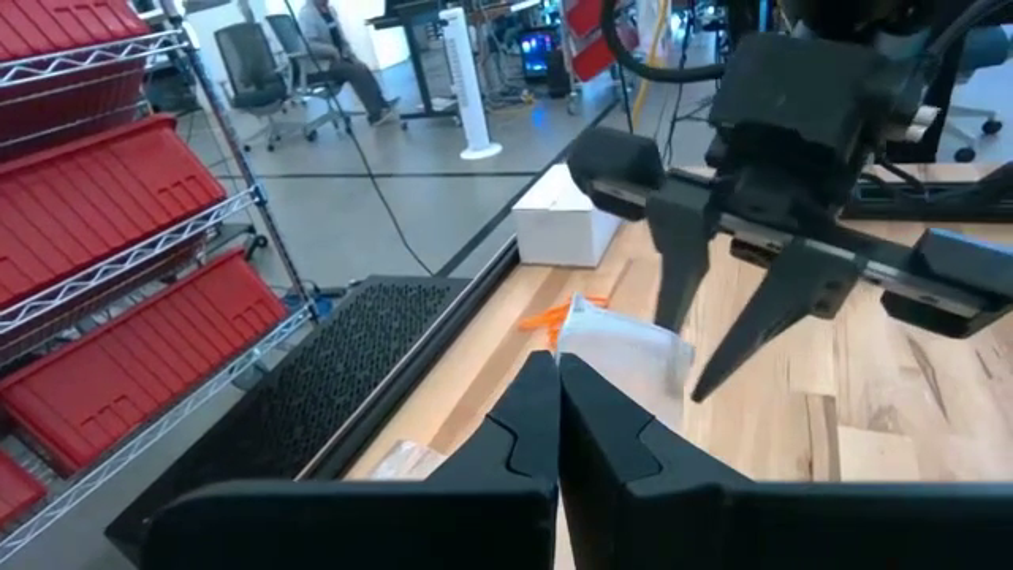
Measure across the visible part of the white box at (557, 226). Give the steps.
Real size ≈ 12.5 cm
Opposite edges: (525, 195), (596, 265)
Size in pixels = sqrt((596 - 525)^2 + (265 - 195)^2) = 100 px
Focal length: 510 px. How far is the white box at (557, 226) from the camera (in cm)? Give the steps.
Depth = focal length * real size / size in pixels = 510 * 12.5 / 100 = 63.8 cm
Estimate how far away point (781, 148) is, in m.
0.204
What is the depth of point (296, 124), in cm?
458.7
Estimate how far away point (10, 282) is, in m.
0.845
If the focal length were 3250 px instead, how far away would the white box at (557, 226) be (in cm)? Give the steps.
Depth = focal length * real size / size in pixels = 3250 * 12.5 / 100 = 406.2 cm
